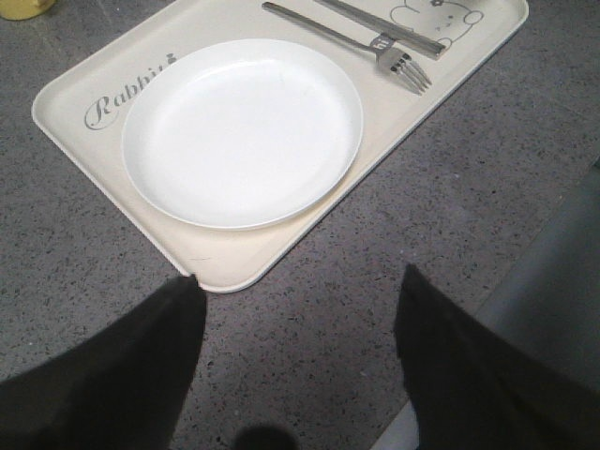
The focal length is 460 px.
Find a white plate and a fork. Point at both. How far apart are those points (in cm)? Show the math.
White plate: at (247, 130), depth ≈ 36.7 cm
Fork: at (395, 61), depth ≈ 37.4 cm
Offset across the image ≈ 13.2 cm
Depth offset = 37.4 - 36.7 = 0.7 cm
Total distance = √(offset across the image² + depth offset²) = √(13.2² + 0.7²) = 13.2 cm
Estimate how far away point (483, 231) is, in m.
0.311
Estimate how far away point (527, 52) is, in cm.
38.8
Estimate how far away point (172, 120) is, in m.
0.377
